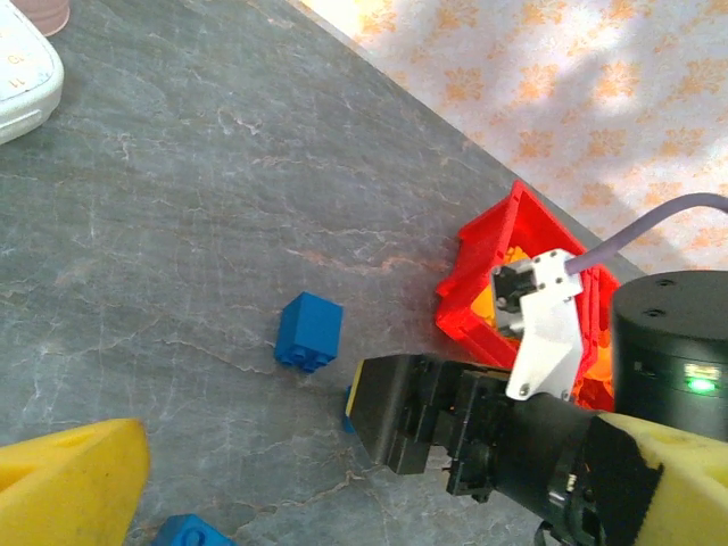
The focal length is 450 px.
the cube @ (308, 332) aperture needed: 4.1 centimetres
